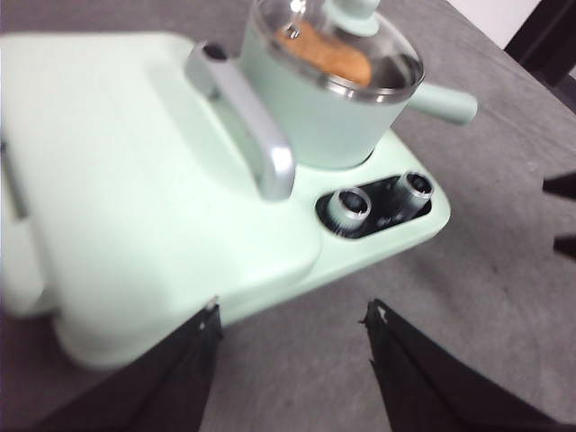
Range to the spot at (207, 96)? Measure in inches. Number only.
12.9
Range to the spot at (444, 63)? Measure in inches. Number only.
28.8
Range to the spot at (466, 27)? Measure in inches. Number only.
34.6
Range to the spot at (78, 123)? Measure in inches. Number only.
10.8
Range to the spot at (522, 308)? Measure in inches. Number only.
17.1
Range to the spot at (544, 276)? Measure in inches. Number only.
18.7
